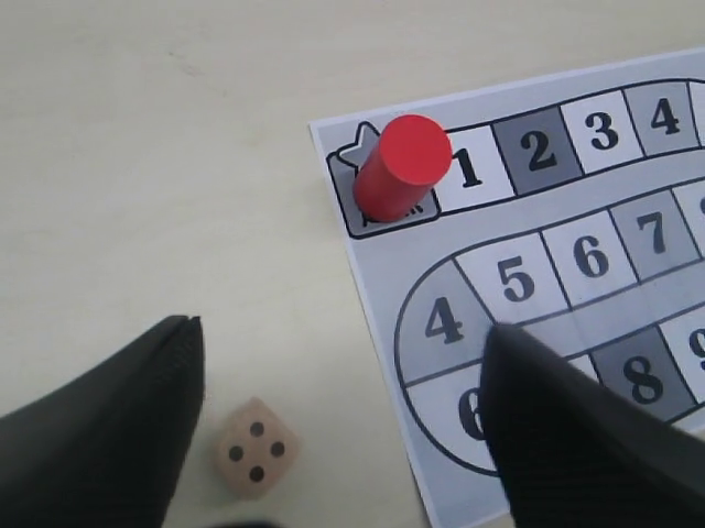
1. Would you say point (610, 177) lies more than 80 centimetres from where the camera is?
no
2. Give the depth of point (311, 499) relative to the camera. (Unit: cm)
23.9 centimetres
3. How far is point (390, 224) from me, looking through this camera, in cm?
28.4 centimetres
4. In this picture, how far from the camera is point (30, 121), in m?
0.264 metres
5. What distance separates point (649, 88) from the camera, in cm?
34.2 centimetres
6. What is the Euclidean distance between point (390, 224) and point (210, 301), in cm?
9.9 centimetres
